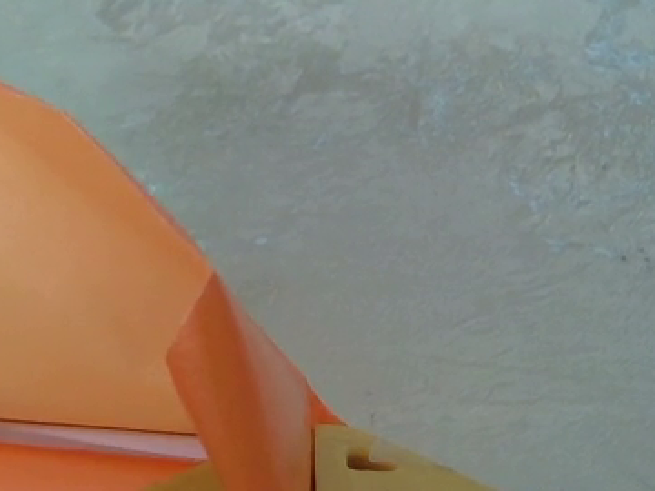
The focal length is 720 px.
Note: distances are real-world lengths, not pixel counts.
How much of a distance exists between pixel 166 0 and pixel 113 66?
0.050 meters

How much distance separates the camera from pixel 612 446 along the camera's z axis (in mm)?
231

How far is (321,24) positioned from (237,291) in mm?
147

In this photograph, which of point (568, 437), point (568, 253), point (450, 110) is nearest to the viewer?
point (568, 437)

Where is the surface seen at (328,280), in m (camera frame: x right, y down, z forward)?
(0.000, 0.013, 0.280)

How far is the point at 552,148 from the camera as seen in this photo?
28.8 centimetres

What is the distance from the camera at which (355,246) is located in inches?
11.23

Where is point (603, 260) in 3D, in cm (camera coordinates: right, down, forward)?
(10.0, 0.5, 26.1)

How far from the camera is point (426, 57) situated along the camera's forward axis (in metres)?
0.326

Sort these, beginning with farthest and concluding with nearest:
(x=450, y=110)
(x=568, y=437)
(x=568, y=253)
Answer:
1. (x=450, y=110)
2. (x=568, y=253)
3. (x=568, y=437)

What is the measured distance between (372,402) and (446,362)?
0.097 feet

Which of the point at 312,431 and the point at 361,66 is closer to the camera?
the point at 312,431

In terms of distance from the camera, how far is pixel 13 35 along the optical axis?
1.308 feet

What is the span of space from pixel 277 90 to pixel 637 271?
0.176 meters

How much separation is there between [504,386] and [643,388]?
4.4 centimetres

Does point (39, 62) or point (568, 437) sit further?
point (39, 62)

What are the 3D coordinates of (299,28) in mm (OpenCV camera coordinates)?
(-14, -109, 353)

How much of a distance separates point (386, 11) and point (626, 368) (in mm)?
200

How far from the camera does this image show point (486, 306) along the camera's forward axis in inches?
10.31

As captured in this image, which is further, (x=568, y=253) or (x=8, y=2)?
(x=8, y=2)

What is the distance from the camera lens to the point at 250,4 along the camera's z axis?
36.9cm

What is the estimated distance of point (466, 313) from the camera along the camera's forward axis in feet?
0.860

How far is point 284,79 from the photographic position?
33.8cm
